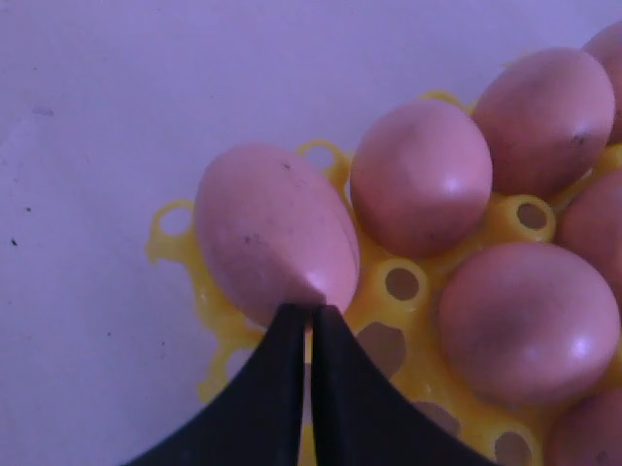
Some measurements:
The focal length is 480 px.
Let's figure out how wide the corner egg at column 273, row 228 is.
0.042 meters
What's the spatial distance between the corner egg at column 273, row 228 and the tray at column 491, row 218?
0.073 meters
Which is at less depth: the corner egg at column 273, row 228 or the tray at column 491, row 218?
the corner egg
